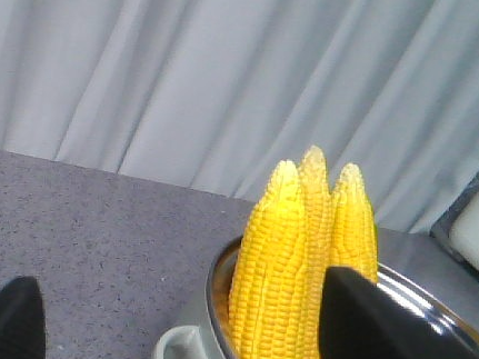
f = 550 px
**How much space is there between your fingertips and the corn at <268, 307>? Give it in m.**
About 0.218 m.

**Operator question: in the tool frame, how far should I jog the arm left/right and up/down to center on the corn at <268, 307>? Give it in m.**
Right: 0.055 m, down: 0.123 m.

